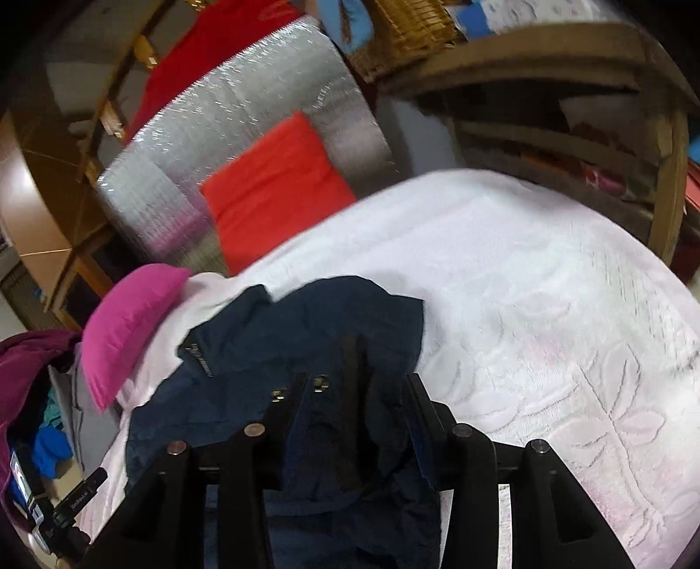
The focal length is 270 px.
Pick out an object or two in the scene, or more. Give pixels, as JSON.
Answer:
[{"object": "shelf", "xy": [568, 109]}]

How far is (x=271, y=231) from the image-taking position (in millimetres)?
642

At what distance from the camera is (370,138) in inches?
28.54

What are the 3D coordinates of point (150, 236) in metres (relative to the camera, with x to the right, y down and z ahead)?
(-0.773, -0.273, 0.780)

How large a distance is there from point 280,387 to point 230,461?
16.2cm

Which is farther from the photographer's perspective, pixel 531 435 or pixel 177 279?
pixel 177 279

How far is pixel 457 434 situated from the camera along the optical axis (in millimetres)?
73

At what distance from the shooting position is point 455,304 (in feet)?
0.844

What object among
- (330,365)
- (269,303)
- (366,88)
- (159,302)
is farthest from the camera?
(366,88)

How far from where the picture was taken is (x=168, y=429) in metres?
0.240

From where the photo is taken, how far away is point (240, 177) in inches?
26.63

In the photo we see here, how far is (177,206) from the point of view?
0.752m

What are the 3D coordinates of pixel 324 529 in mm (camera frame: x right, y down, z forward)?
(-21, 155, 140)

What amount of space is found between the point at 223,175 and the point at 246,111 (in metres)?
0.222

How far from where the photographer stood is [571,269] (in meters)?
0.208

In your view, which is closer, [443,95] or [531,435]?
[531,435]

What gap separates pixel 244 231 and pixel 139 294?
0.328 meters

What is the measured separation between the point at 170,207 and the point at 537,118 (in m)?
1.150
